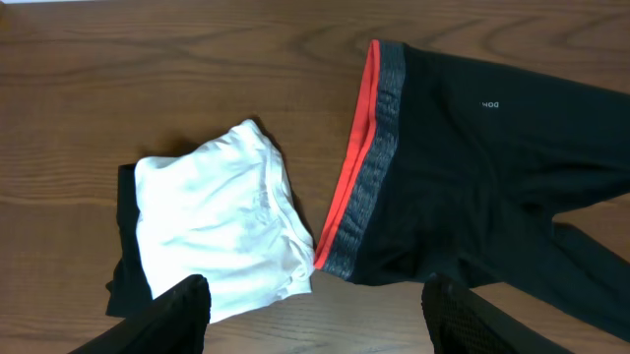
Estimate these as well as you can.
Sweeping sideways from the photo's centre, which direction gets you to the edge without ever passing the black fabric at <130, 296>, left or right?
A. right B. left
A. right
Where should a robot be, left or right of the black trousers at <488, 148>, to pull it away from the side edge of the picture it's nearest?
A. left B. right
A. left
